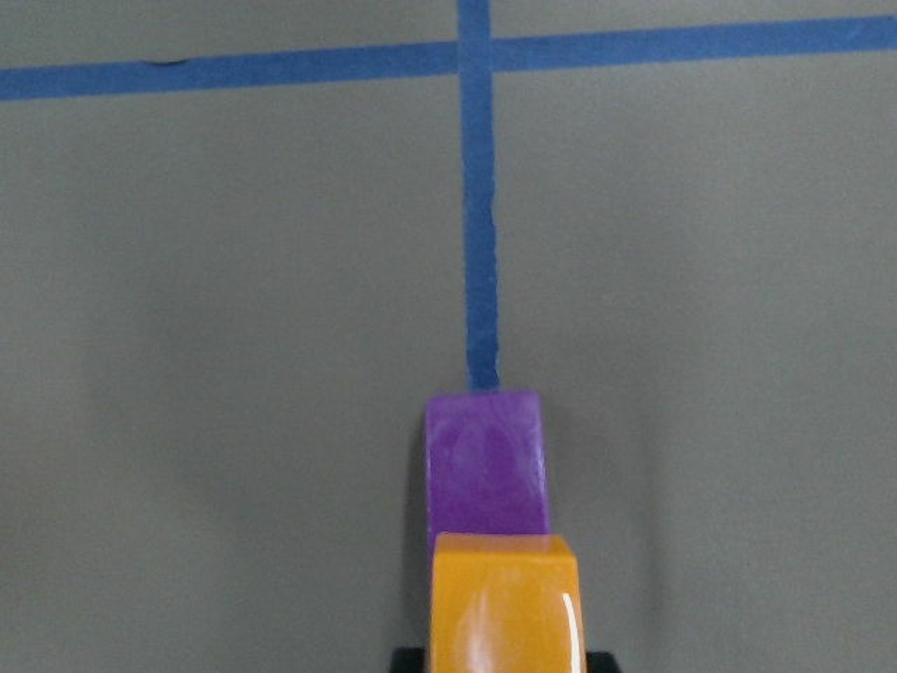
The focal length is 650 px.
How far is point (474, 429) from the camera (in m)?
0.179
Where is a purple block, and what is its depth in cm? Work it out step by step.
Location: (487, 490)
Opposite edges: (428, 476), (544, 466)
Span in pixels = sqrt((544 - 428)^2 + (476 - 466)^2) = 116 px
Physical span: about 3.2 cm
Depth = focal length * physical span / span in pixels = 650 * 3.2 / 116 = 17.9 cm
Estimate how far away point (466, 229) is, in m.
0.197
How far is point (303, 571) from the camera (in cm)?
20.0
